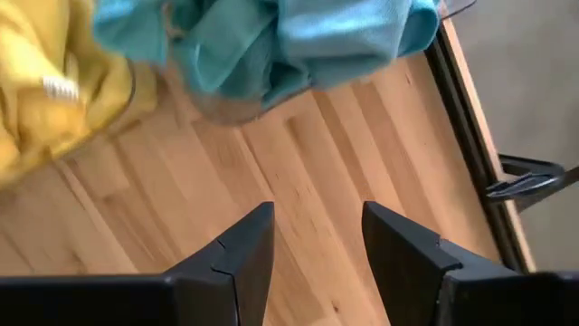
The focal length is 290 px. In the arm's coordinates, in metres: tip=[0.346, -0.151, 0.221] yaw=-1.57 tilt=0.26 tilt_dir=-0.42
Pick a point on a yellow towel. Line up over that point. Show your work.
Yellow towel: pixel (67, 84)
Going straight down, the gripper lands at: (283, 156)
Offset right in the image: about -0.154 m
Offset up in the image: about 0.061 m
Image right, in the arm's axes = (cos(yaw), sin(yaw)) = (cos(-1.57), sin(-1.57)) = (0.001, -1.000)
Image up, in the arm's axes = (-sin(yaw), cos(yaw)) = (1.000, 0.001)
Move = offset right * image right + offset up * image up = -0.154 * (0.001, -1.000) + 0.061 * (1.000, 0.001) = (0.061, 0.154) m
Target = tip + move = (0.346, -0.151) + (0.061, 0.154) = (0.407, 0.003) m
Distance to move = sqrt(0.061^2 + 0.154^2) = 0.166 m
Already lined up (within 0.02 m)? 0.166 >= 0.02, so no
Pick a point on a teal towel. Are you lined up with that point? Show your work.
Teal towel: pixel (258, 49)
Going straight down, the gripper lands at: (283, 156)
Offset right in the image: about -0.025 m
Offset up in the image: about 0.088 m
Image right, in the arm's axes = (cos(yaw), sin(yaw)) = (cos(-1.57), sin(-1.57)) = (0.001, -1.000)
Image up, in the arm's axes = (-sin(yaw), cos(yaw)) = (1.000, 0.001)
Move = offset right * image right + offset up * image up = -0.025 * (0.001, -1.000) + 0.088 * (1.000, 0.001) = (0.088, 0.025) m
Target = tip + move = (0.346, -0.151) + (0.088, 0.025) = (0.434, -0.126) m
Distance to move = sqrt(0.088^2 + 0.025^2) = 0.091 m
Lined up (within 0.02 m)? 0.091 >= 0.02, so no
